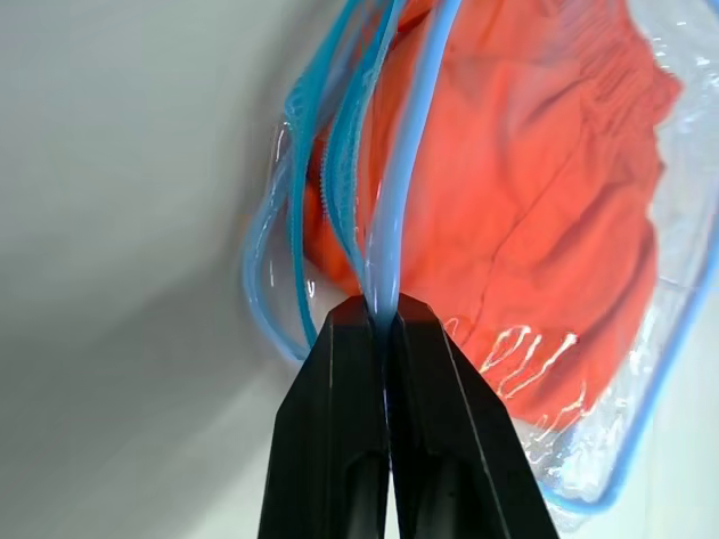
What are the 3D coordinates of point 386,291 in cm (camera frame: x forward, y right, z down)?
(8.1, 0.5, 0.4)

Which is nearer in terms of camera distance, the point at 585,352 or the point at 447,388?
the point at 447,388

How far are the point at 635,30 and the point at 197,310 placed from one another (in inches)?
9.03

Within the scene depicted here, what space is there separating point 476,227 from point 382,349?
0.088 metres

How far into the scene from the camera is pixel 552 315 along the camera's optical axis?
0.592 feet

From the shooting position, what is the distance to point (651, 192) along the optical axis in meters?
0.223

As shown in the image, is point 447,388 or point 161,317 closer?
point 447,388

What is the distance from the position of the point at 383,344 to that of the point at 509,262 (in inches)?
3.93

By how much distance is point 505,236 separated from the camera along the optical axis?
6.41 inches

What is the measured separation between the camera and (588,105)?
19.2cm

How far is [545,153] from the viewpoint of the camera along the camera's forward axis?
176mm

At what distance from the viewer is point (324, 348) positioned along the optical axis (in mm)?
70

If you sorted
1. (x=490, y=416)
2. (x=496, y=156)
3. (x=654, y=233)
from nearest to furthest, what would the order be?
(x=490, y=416) → (x=496, y=156) → (x=654, y=233)

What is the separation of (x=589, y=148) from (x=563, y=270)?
0.057 metres

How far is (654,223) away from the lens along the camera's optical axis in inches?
8.98

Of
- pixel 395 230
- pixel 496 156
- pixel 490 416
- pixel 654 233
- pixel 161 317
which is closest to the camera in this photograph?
pixel 490 416

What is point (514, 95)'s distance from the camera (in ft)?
0.539

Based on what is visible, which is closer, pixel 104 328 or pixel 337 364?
pixel 337 364

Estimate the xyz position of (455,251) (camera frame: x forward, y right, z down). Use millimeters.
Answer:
(148, 31, -6)

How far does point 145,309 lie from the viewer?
114 millimetres

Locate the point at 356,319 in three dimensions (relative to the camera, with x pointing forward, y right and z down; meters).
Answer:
(0.076, -0.001, 0.008)

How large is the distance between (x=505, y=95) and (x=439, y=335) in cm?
12.1

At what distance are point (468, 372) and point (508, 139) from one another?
119mm
